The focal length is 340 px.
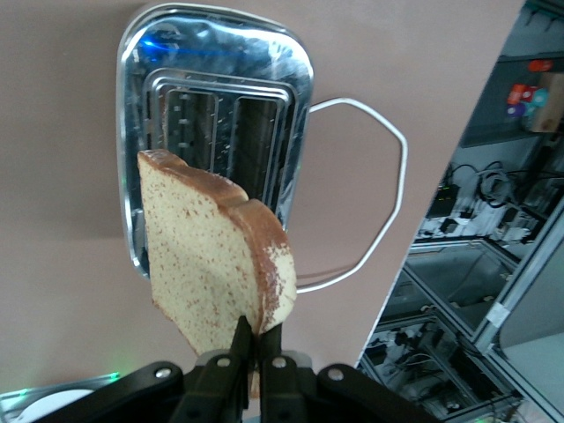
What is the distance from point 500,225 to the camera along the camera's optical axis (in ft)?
6.784

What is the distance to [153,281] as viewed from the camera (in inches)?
8.64

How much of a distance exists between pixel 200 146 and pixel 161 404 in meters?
0.222

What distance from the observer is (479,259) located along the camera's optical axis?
235.7 cm

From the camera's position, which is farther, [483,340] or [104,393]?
[483,340]

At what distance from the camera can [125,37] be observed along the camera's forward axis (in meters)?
0.230

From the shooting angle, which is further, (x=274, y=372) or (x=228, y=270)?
(x=228, y=270)

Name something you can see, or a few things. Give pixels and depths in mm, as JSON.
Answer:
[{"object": "bread", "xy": [206, 264], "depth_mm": 163}]

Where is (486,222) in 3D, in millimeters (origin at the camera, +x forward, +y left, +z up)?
(2000, -1197, -56)

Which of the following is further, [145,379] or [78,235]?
[78,235]

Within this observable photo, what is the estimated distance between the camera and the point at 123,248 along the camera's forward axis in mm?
497

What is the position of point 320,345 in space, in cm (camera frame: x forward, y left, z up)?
(81.0, -8.6, -31.6)

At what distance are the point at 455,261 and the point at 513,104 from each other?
1.084 meters

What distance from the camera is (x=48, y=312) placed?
50.3cm

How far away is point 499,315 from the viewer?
1186 mm

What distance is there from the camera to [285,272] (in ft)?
0.456

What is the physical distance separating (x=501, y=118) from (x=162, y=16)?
1.781 metres

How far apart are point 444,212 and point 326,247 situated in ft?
4.544
